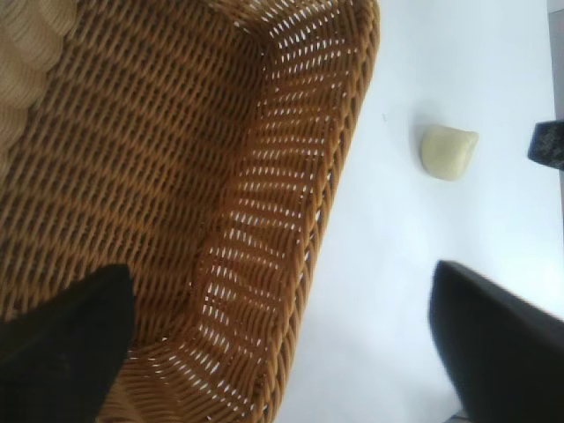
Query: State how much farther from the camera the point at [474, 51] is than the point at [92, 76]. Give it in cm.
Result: 28.1 cm
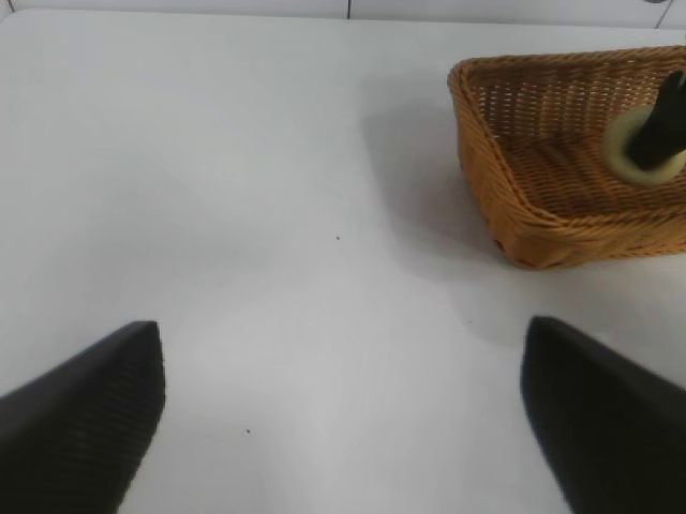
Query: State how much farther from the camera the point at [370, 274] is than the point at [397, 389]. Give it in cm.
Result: 6.4 cm
